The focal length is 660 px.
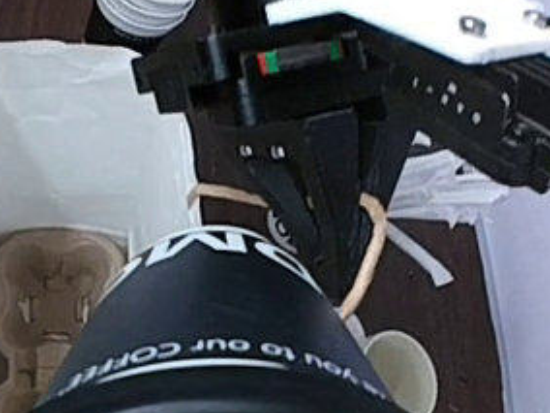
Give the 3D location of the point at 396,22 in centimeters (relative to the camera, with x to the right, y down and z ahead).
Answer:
(3.0, -4.6, 15.8)

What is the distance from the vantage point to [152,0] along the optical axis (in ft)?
1.723

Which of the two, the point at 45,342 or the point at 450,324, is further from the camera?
the point at 450,324

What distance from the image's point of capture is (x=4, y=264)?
1.658ft

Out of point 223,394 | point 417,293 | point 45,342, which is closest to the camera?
point 223,394

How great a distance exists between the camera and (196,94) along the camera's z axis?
0.653ft

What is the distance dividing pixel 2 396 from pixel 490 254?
62.9 centimetres

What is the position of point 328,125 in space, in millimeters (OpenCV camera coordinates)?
(16, -25, 198)

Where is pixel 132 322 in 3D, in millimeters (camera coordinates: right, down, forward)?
(-23, 19, 103)

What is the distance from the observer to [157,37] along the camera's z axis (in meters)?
0.576

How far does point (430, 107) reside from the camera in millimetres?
157

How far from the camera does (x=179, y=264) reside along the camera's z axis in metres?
0.133

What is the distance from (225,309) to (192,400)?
31 mm

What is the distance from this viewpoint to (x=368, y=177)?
0.218 metres

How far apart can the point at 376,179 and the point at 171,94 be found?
0.073 meters

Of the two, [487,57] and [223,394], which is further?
[487,57]

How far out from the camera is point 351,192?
0.215 meters

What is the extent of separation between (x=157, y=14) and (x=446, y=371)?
480 millimetres

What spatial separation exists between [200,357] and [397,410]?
2.6cm

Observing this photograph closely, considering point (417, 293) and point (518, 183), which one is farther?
point (417, 293)

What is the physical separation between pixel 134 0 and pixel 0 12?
0.185 m

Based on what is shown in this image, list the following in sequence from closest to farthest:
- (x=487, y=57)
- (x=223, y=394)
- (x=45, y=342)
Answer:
(x=223, y=394) → (x=487, y=57) → (x=45, y=342)

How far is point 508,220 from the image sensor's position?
835 mm
